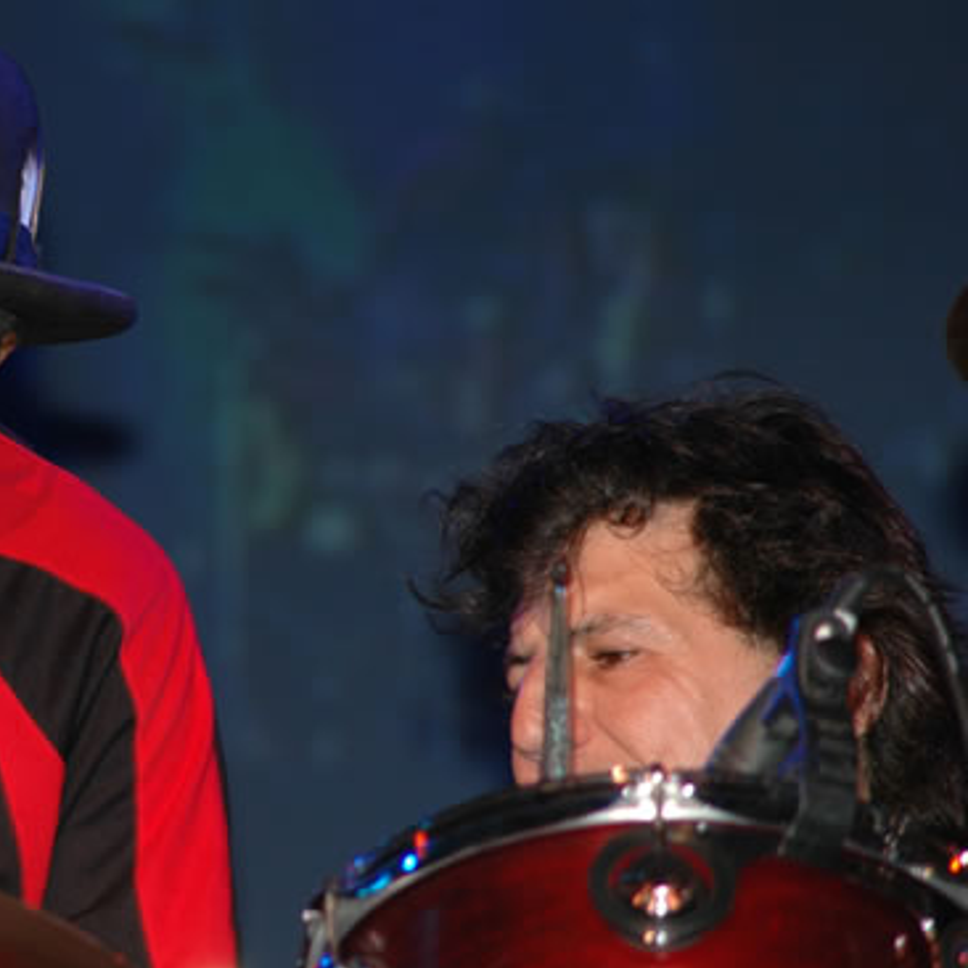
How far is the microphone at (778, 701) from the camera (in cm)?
652.7
